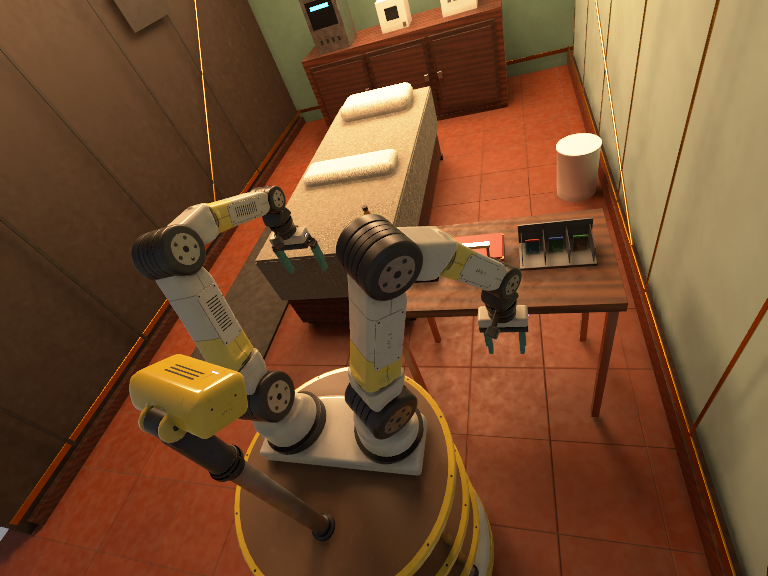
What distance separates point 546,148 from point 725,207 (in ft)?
7.303

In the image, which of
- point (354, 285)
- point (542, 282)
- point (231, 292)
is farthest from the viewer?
point (231, 292)

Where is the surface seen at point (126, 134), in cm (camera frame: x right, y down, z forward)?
(-183.3, -109.3, 284.6)

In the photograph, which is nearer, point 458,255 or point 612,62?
point 458,255

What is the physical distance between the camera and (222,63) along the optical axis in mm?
3826

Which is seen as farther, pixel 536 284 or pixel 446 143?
pixel 446 143

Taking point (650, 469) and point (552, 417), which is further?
point (552, 417)

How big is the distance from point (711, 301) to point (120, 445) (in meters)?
3.049

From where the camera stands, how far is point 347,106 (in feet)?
10.075

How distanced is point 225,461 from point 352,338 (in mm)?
276

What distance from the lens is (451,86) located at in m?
3.825

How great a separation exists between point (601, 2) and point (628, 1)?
2.543 feet

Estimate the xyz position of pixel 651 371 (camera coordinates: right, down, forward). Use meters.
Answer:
(1.218, 0.380, 1.821)

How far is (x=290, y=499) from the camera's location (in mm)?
768

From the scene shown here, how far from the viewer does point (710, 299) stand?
135.1 centimetres

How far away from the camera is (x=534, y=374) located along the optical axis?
1972mm

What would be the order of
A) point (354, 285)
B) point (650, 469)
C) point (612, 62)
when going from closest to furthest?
1. point (354, 285)
2. point (650, 469)
3. point (612, 62)

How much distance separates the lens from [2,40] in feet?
7.164

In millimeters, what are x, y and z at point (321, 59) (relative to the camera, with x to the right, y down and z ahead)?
(-609, -2225, 3893)

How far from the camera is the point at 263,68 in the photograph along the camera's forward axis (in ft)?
14.598

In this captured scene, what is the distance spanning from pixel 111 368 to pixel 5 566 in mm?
1095

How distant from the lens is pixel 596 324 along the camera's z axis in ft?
6.752

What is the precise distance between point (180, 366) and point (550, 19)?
469.3 centimetres
